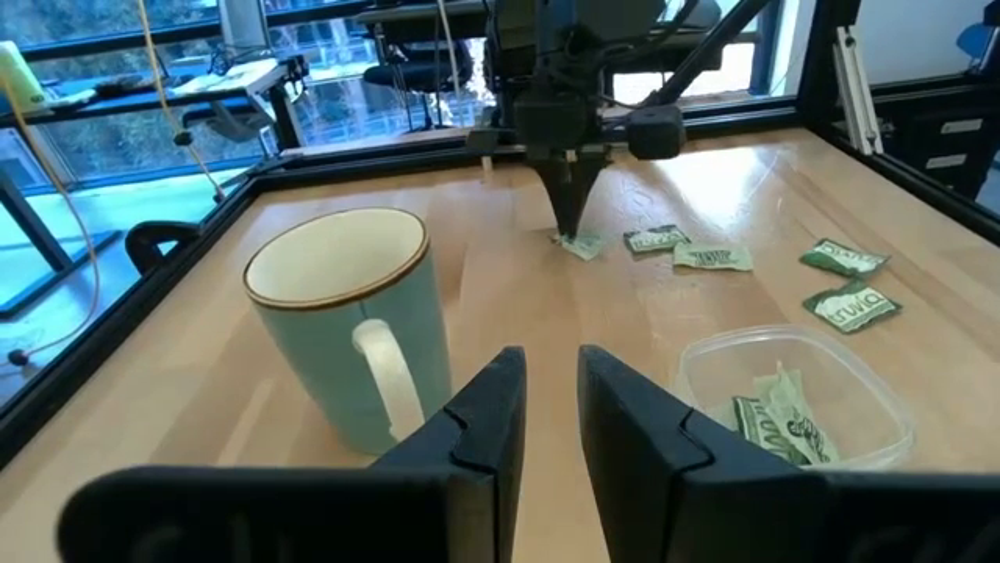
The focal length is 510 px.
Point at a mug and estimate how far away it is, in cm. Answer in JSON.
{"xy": [338, 276], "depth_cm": 26.1}
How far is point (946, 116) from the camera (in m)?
0.622
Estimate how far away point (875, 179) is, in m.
0.502
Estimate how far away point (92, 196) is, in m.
3.459
